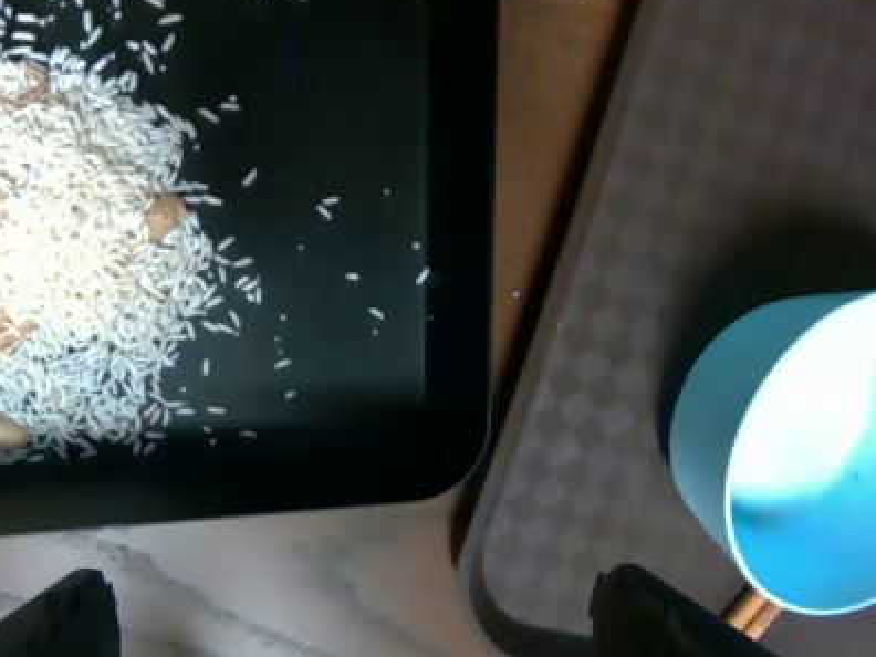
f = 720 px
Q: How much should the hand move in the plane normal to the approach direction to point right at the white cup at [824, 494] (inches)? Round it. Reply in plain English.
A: The sideways and vertical offset from the gripper's axis to the white cup at [824, 494] is 8 inches right and 4 inches down.
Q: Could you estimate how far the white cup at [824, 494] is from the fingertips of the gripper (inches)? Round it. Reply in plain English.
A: Around 11 inches to the white cup at [824, 494].
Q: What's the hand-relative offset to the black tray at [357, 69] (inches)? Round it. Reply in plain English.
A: About 0 inches right, 2 inches up and 8 inches forward.
